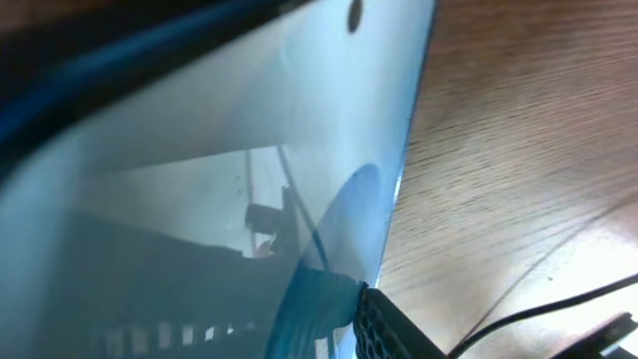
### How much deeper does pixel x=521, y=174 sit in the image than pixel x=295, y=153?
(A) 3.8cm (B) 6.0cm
B

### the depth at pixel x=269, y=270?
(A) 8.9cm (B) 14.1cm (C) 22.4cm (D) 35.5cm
A

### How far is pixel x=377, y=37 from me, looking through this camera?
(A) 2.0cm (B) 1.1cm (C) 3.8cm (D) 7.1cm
D

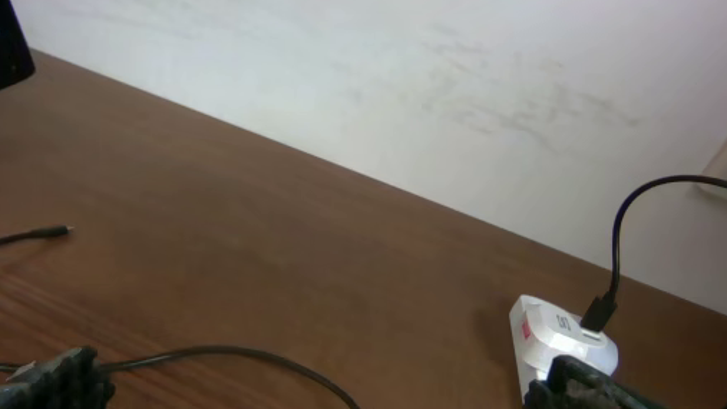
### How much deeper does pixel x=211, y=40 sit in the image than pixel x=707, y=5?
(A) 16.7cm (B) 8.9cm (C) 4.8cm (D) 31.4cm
B

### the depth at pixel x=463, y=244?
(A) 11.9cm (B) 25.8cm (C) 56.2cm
C

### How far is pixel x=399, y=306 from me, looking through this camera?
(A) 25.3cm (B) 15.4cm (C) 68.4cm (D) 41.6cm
D

